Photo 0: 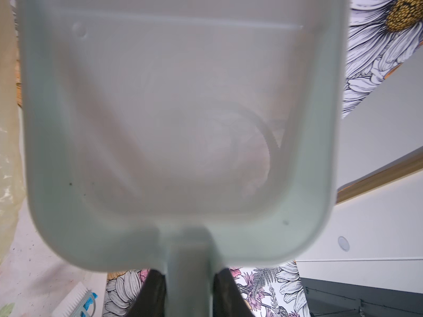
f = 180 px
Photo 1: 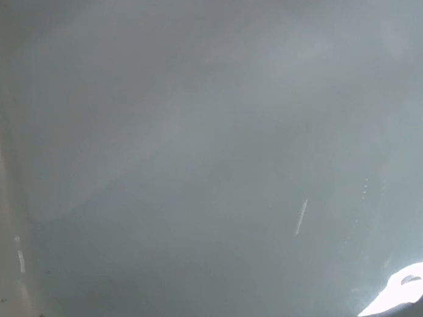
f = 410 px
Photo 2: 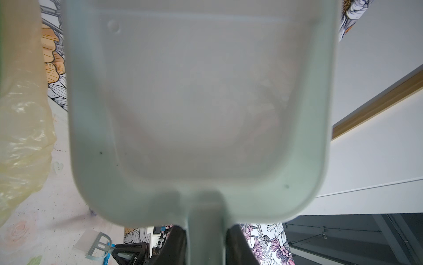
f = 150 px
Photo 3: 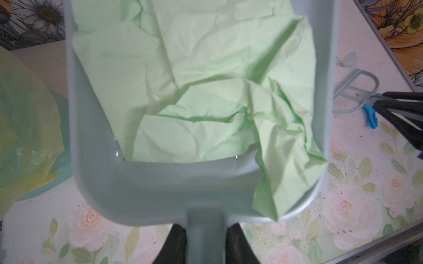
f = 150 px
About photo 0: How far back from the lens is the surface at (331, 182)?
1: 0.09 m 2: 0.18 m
1
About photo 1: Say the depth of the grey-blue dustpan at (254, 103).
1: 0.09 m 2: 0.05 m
1
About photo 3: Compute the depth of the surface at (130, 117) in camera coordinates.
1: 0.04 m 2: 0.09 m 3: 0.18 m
2
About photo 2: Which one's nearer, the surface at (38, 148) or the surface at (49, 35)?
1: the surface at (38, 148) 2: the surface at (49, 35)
1
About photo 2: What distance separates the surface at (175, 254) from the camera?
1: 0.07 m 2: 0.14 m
1
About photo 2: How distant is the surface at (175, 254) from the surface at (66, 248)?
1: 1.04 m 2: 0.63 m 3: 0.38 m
2
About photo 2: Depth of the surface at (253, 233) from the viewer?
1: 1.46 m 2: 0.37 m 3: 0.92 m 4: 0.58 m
3
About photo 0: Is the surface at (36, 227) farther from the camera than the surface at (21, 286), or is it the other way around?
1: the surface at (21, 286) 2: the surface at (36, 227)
1
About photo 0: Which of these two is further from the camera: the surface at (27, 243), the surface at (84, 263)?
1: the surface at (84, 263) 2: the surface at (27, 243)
2
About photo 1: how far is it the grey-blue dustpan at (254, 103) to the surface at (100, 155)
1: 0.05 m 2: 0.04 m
2
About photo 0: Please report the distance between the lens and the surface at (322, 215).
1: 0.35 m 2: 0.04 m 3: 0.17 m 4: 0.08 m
4
